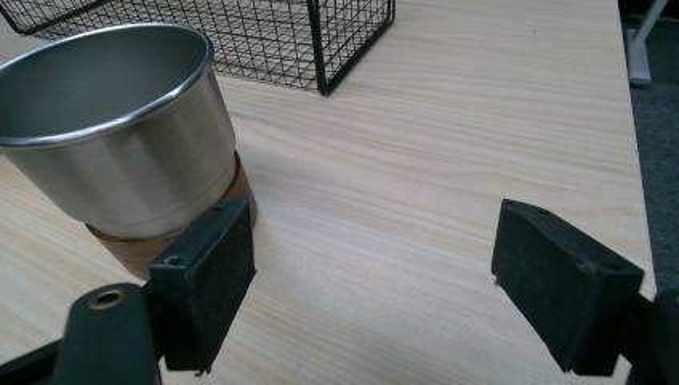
<question>From this vantage point, how far off is the spot at pixel (442,162)?</question>
<answer>7.7 inches</answer>
<question>From this vantage point, how far off is the spot at pixel (662,220)?</question>
<answer>31.4 inches</answer>
<question>From this vantage point, how far off is the spot at pixel (522,364)?</question>
<answer>4.9 inches</answer>
<question>From this vantage point, how far off is the spot at pixel (317,198)?</question>
<answer>7.3 inches</answer>
